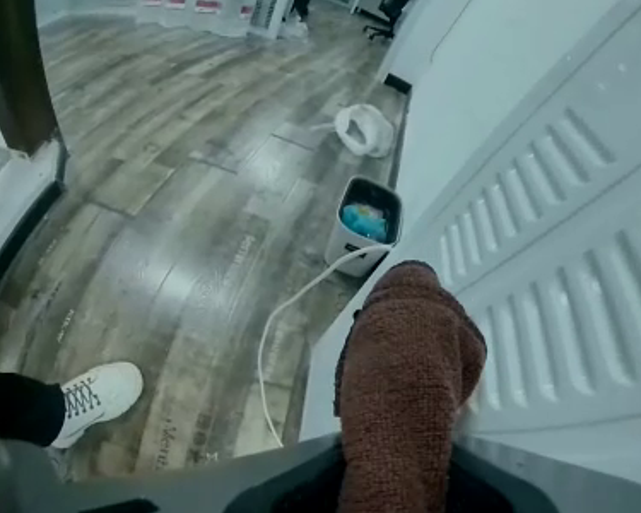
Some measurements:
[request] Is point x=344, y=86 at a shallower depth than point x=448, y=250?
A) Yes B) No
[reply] B
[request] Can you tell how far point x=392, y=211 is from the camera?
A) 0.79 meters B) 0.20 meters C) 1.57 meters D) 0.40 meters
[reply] A
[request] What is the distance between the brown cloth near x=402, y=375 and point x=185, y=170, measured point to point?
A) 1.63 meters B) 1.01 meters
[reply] B
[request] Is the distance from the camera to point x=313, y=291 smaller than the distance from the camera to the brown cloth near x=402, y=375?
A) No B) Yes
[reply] A
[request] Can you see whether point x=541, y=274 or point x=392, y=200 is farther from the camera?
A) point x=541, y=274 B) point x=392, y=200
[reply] B
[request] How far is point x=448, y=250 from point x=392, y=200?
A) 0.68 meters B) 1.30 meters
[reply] A
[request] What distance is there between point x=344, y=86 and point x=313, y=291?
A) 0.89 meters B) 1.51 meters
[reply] B
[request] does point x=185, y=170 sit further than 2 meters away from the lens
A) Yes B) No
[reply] B
